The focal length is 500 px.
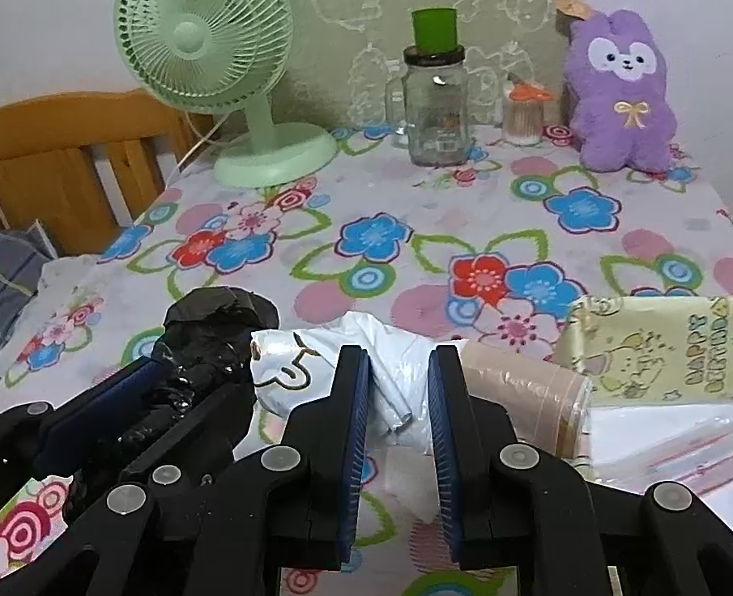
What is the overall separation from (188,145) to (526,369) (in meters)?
0.746

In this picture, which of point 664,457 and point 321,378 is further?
point 664,457

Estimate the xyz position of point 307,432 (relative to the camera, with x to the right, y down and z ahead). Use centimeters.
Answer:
(-1.1, 2.5, 9.1)

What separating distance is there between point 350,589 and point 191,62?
0.493 metres

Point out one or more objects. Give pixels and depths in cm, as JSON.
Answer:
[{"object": "beige roll", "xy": [530, 394], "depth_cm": 12.0}]

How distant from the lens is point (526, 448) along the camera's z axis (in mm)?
82

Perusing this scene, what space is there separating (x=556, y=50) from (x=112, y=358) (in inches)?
25.45

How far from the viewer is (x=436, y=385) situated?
10.6cm

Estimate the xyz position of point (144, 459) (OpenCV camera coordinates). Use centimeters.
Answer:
(-5.2, 3.9, 10.5)

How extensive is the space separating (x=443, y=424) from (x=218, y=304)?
100 mm

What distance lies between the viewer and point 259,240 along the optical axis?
509 mm

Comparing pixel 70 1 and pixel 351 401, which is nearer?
pixel 351 401

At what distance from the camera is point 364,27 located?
0.618m

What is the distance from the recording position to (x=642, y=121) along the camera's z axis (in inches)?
19.14

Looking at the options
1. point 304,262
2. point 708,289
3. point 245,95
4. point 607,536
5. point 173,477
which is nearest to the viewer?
point 607,536

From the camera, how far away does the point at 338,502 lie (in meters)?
0.076

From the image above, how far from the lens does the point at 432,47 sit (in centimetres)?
49.9

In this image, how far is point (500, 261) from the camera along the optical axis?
43.4 cm
